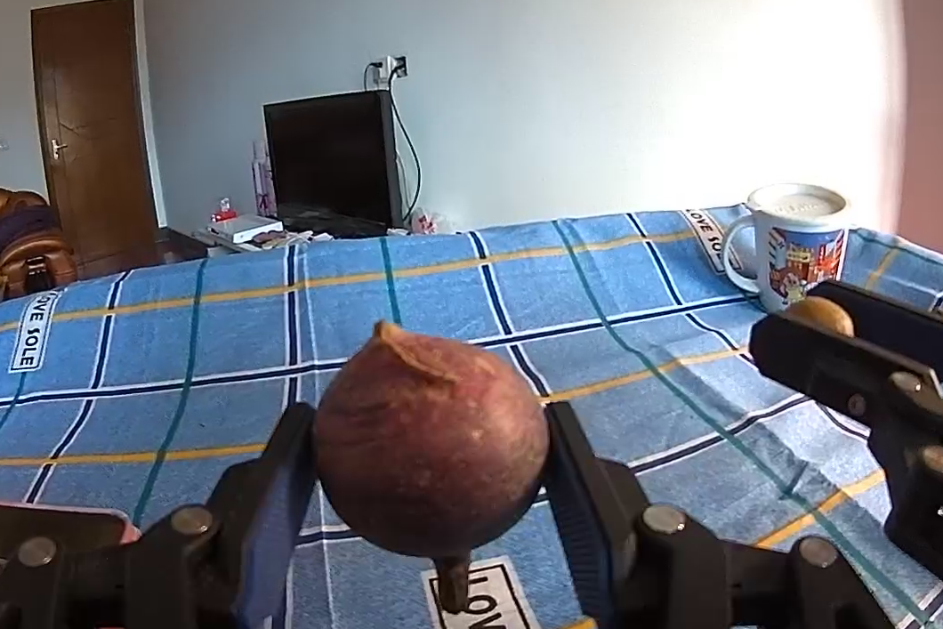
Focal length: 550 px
In this image, is the purple fruit at 430,456 narrower than 2 centimeters? True or false? Answer: False.
Give me the range from the camera to the purple fruit at 430,456. Answer in a sentence. Answer: The depth is 8.8 centimeters.
